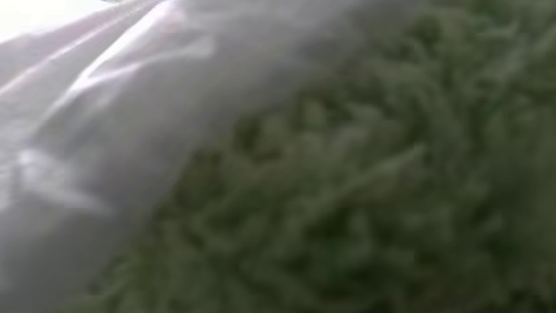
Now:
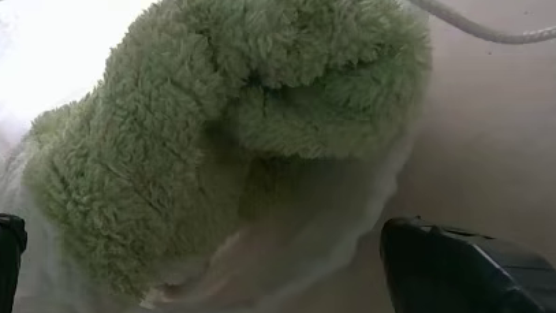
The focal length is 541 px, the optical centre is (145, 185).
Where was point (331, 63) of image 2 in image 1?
moved
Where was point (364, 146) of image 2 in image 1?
moved
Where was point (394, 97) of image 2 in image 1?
moved
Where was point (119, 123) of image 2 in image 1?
moved
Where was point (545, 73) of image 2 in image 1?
out of view
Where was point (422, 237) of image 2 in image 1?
on the gripper
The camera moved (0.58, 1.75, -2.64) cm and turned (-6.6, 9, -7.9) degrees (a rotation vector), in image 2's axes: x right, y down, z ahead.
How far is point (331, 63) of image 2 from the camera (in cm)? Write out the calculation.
Match in image 1: it moved, so can't triangulate
Depth ≈ 9.0 cm
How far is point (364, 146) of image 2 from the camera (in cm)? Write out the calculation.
Match in image 1: it moved, so can't triangulate
Depth ≈ 10.1 cm
